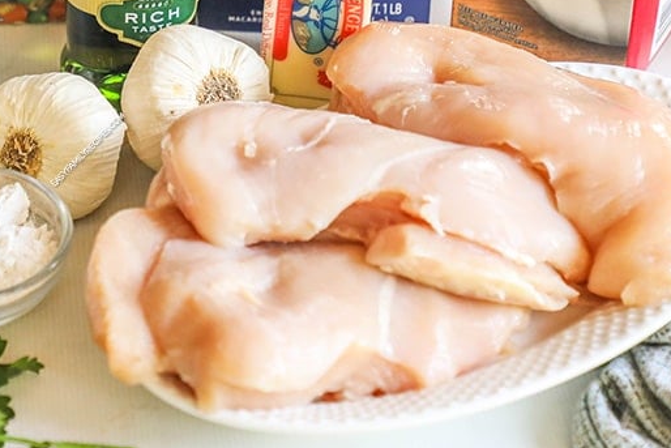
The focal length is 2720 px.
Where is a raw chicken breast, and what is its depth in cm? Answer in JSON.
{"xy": [276, 318], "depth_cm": 86.7}
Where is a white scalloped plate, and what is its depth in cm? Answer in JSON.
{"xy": [551, 332], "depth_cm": 90.7}
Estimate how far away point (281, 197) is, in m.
0.896
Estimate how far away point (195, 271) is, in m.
0.883
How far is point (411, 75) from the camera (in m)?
0.959
